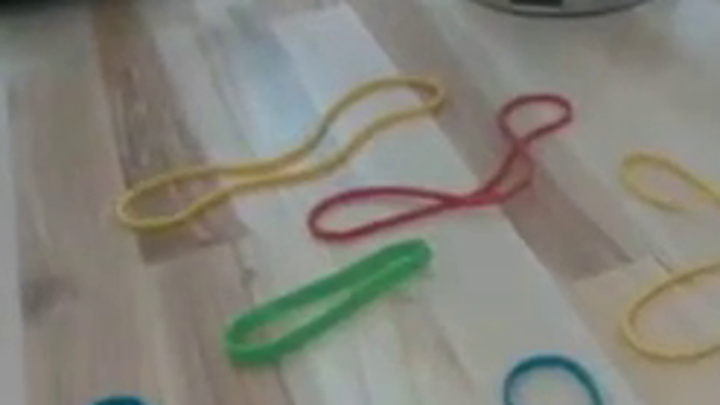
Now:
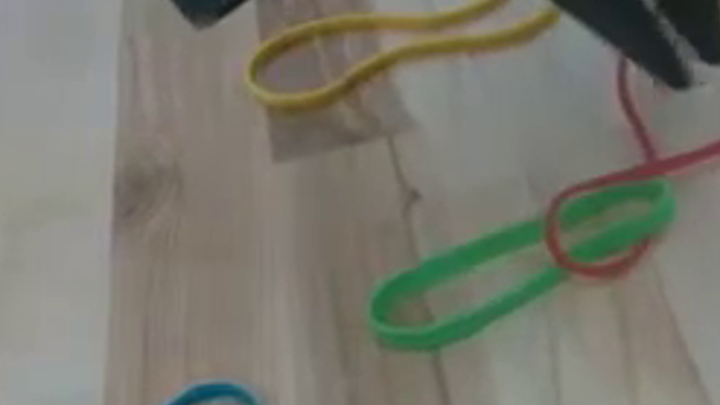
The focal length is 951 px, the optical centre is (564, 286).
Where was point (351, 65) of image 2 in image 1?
[198, 198]
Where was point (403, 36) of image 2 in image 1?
[236, 178]
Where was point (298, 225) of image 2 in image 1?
[167, 299]
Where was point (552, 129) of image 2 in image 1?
[348, 224]
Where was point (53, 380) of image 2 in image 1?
out of view
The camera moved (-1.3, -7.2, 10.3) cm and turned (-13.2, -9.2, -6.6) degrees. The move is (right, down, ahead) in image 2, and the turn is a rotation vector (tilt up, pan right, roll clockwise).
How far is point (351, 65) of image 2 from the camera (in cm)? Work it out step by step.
Match in image 1: (198, 198)
Lens distortion: small
With the camera's turn undone = (198, 198) rotated by (13.2, 9.2, 6.6) degrees = (375, -56)
Parallax in y = -56 - 65 = -121 px
Pixels from centre = -56 - 286 = -342 px
Depth = (focal length * move down - pixels from centre * move ahead) / parallax = (951 * (-7.2) - (-342) * 10.3) / (-121) = (-6847.2 - (-3522.6)) / (-121) = -3324.6 / (-121) = 27.5 cm
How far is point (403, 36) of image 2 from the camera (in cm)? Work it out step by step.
Match in image 1: (236, 178)
Lens distortion: small
With the camera's turn undone = (236, 178) rotated by (13.2, 9.2, 6.6) degrees = (413, -74)
Parallax in y = -74 - 36 = -110 px
Pixels from centre = -74 - 286 = -360 px
Depth = (focal length * move down - pixels from centre * move ahead) / parallax = (951 * (-7.2) - (-360) * 10.3) / (-110) = (-6847.2 - (-3708)) / (-110) = -3139.2 / (-110) = 28.5 cm
